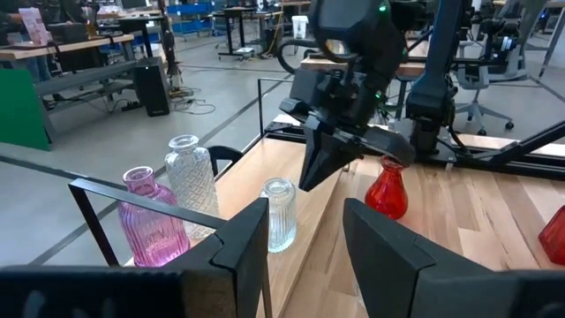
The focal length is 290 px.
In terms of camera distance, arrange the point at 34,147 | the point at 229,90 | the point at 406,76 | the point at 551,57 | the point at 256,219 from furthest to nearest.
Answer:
the point at 551,57 > the point at 229,90 > the point at 34,147 > the point at 406,76 > the point at 256,219

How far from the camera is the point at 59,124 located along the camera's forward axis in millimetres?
3162

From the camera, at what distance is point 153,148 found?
263.6 centimetres

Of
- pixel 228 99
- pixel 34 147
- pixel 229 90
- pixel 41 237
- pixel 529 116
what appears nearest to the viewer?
pixel 41 237

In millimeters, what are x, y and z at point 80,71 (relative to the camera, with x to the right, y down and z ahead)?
(-2277, -1000, 3164)

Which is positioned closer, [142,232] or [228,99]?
[142,232]

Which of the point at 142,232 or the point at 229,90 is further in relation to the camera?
the point at 229,90

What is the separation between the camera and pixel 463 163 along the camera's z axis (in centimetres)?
60.1

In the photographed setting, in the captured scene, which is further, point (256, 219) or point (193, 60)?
point (193, 60)

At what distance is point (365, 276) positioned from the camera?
0.280ft

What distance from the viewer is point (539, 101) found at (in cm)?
340.7

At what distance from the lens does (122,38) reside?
3.194 metres

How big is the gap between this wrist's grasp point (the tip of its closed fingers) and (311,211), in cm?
32.6

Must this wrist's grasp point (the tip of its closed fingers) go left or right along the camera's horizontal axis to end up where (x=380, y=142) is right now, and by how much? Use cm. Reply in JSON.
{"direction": "right", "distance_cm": 8.1}

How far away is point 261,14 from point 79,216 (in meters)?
5.654

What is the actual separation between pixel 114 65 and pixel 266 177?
11.549ft

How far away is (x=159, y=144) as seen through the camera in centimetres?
271.0

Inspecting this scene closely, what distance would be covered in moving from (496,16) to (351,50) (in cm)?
159.5

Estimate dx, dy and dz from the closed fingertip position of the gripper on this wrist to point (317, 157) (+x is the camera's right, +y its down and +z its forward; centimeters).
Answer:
(2.9, -2.3, 22.7)

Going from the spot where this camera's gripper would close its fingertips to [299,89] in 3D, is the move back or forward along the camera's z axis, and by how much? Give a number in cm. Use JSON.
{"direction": "forward", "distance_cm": 19.2}

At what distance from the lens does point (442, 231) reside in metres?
0.444

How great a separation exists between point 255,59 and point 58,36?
3597 millimetres

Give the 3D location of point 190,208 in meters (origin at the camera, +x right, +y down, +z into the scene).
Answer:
(-0.118, 0.058, 0.358)

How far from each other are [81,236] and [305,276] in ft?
5.854

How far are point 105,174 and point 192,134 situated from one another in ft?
2.907

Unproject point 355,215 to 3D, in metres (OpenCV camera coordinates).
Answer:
(0.023, 0.017, 0.091)

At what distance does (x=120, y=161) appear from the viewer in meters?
2.443
